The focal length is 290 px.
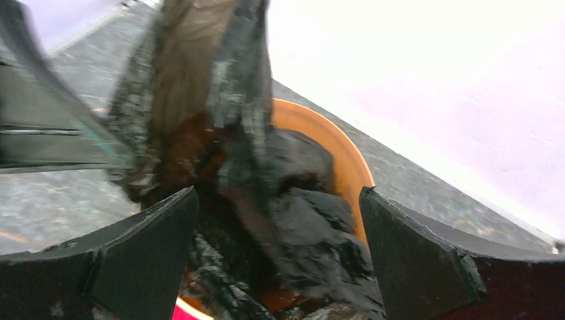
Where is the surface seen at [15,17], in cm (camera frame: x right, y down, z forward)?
(-15.4, -8.3, 16.7)

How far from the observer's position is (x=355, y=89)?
60.4cm

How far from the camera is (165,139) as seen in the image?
0.20 m

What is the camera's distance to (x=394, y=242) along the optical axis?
0.10m

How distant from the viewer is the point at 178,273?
0.397 feet

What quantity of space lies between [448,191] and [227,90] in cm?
59.8

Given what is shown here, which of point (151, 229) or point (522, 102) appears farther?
point (522, 102)

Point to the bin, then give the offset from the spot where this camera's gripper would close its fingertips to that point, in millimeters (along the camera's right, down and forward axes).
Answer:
(340, 153), offset (71, -25, 191)

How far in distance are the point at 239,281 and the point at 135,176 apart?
0.12 metres

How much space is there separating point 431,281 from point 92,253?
89 millimetres

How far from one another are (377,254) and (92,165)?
0.18m

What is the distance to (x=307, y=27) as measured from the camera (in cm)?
55.9

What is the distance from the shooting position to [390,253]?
0.356ft

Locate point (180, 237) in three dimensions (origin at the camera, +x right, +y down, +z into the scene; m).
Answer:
(-0.043, 0.033, 0.124)

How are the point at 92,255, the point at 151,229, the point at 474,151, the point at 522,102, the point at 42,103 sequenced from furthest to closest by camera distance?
1. the point at 474,151
2. the point at 522,102
3. the point at 42,103
4. the point at 151,229
5. the point at 92,255

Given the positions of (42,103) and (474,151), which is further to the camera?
(474,151)

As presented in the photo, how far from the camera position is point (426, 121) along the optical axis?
564 millimetres

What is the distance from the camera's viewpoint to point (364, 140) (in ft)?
2.06

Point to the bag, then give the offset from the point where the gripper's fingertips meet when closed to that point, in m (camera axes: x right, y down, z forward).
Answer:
(220,87), offset (-0.028, -0.053, -0.008)
